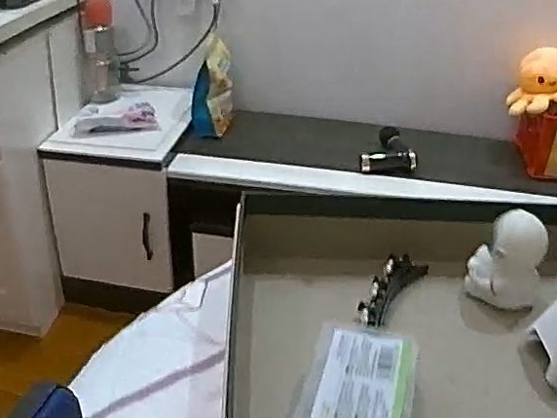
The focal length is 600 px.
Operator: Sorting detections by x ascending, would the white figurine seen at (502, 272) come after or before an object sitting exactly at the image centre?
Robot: after
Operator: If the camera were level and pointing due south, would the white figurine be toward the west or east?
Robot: west
